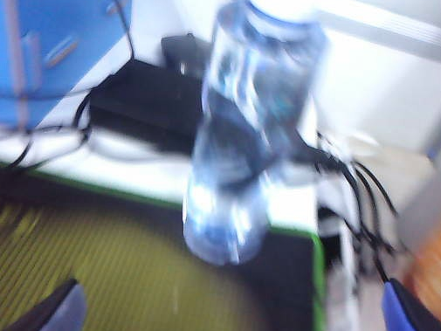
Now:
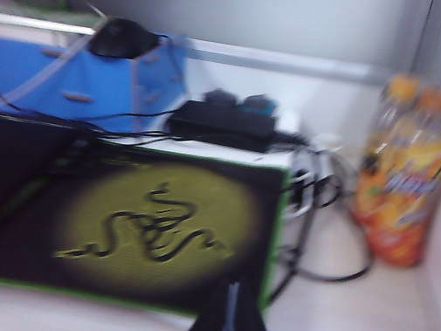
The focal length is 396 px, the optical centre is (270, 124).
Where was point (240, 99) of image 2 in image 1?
hidden
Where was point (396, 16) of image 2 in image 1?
out of view
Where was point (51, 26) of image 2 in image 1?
out of view
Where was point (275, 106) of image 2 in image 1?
hidden
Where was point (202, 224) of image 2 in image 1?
out of view
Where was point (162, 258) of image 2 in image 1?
out of view
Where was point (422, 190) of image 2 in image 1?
out of view
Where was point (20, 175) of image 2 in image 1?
out of view
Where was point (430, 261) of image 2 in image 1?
out of view
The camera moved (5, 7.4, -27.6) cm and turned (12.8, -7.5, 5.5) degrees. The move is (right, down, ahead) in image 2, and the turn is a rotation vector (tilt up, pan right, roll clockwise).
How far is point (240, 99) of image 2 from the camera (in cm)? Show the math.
Match in image 1: hidden, so can't triangulate
Estimated depth ~ 74.0 cm
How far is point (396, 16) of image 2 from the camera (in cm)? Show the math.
Match in image 1: out of view, so can't triangulate
Estimated depth ~ 65.9 cm
